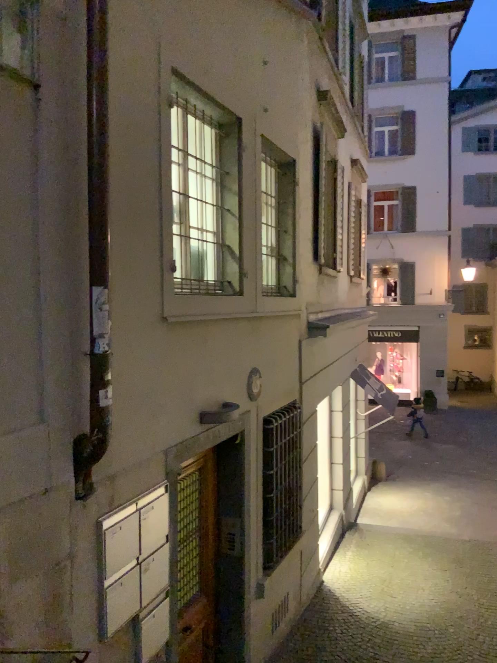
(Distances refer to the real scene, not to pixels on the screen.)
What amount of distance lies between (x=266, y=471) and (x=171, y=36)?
352 cm

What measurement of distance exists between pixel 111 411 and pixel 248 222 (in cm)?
228

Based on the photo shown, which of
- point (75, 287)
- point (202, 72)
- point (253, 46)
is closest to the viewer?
point (75, 287)

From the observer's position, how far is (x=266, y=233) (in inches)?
197

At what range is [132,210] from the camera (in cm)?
300

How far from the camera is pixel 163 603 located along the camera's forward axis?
3.32 metres

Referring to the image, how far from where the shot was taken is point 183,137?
377 centimetres

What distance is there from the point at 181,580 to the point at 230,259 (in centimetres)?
243

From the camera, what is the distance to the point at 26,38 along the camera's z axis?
2.25 m

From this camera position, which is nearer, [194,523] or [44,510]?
[44,510]

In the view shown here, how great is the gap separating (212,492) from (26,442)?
7.59ft

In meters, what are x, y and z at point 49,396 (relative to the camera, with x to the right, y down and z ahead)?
(-0.87, 0.32, 2.42)

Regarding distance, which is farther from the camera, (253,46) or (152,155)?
(253,46)

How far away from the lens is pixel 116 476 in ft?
9.51

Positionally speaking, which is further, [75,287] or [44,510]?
[75,287]

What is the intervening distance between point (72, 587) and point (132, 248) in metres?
1.72

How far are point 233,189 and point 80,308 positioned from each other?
2.20 metres

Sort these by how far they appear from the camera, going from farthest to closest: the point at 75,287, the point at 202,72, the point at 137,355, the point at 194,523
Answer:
the point at 194,523 → the point at 202,72 → the point at 137,355 → the point at 75,287

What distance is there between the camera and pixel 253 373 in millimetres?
4605

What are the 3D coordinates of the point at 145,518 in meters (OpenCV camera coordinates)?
(-0.58, 1.10, 3.12)

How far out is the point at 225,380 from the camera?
4.12 metres

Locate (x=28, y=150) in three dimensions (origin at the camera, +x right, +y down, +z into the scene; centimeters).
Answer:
(-91, -73, 229)

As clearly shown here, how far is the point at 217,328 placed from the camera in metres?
4.01
